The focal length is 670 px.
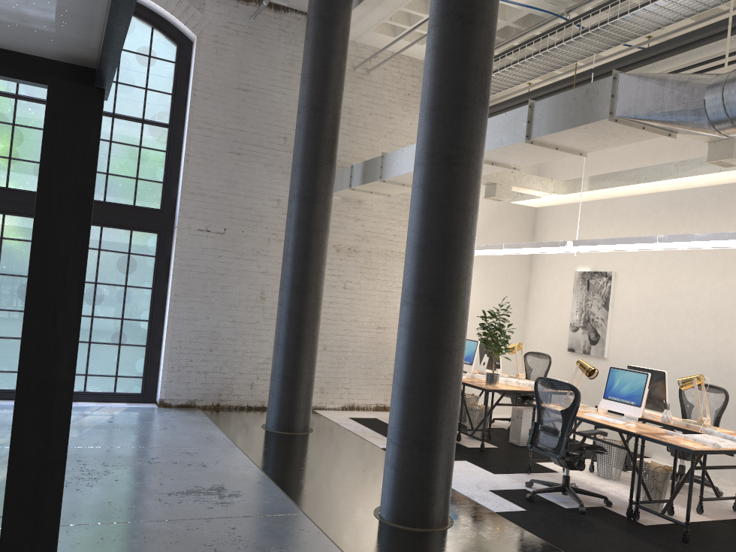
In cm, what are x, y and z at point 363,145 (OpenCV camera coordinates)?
(-7, -186, 952)

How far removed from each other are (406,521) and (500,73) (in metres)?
5.79

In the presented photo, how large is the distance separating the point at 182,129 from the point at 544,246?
15.9 ft

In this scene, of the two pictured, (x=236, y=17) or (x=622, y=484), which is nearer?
(x=622, y=484)

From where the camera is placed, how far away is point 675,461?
19.1 feet

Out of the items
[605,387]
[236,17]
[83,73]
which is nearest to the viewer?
[83,73]

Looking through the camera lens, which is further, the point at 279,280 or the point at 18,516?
the point at 279,280

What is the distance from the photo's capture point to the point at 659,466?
19.7 feet

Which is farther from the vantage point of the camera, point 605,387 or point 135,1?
point 605,387

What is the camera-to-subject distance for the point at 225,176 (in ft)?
28.5

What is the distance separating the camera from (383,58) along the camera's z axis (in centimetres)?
964

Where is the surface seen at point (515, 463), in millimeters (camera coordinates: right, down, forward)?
(1611, 2042, 7238)

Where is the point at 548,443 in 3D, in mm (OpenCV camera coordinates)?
(1653, 1533, 6072)

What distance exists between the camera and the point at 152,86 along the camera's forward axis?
28.2ft

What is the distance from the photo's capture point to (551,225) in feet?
34.3

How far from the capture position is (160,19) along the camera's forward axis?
28.1 ft

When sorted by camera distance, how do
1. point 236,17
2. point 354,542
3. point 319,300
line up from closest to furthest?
1. point 354,542
2. point 319,300
3. point 236,17

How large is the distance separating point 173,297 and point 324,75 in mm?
3325

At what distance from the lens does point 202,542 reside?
13.6ft

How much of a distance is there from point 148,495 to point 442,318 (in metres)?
2.57

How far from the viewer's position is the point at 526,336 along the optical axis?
10.7 metres

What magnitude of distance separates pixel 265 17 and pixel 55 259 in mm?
7696

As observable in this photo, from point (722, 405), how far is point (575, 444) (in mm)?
2241
